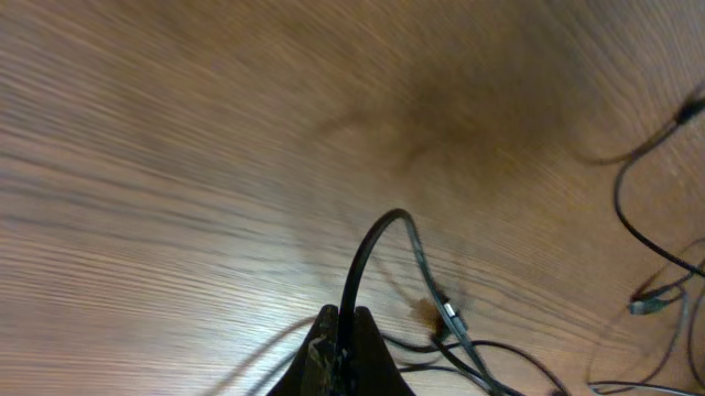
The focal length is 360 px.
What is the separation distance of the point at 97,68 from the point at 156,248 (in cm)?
6.8

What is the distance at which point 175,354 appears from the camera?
167 millimetres

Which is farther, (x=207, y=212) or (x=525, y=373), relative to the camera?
(x=525, y=373)

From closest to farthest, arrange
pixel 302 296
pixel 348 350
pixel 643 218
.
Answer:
1. pixel 348 350
2. pixel 302 296
3. pixel 643 218

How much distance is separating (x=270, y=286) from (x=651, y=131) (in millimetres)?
283

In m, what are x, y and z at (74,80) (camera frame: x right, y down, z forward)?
(-0.087, -0.037, 0.110)

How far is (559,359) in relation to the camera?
353 mm

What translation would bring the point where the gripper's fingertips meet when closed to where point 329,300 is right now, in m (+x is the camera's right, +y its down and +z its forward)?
(-0.012, 0.021, 0.097)

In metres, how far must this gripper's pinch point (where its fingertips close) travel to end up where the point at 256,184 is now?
0.08

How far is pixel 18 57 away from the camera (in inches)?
4.05

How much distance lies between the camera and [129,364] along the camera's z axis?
15.9 cm

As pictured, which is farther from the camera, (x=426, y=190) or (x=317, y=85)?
(x=426, y=190)

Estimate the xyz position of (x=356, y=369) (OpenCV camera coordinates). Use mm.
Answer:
(1, 30, 63)

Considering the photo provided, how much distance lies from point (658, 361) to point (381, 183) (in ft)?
1.90

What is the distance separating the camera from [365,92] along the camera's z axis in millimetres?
152

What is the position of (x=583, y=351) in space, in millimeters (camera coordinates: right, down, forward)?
(241, 160, 372)

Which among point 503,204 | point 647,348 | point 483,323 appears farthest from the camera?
point 647,348

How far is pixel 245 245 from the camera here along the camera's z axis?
6.23 inches

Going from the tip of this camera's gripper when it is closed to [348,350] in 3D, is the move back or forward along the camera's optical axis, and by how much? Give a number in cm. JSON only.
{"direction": "back", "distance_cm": 2.5}

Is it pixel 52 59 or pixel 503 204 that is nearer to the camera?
pixel 52 59

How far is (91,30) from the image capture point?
10.7 centimetres

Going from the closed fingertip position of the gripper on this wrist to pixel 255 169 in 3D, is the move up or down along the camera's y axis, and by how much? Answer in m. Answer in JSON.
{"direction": "up", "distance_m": 0.046}

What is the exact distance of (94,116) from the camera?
4.56 inches

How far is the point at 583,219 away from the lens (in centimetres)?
26.5

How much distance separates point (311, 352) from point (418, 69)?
129mm

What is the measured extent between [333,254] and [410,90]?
0.09 metres
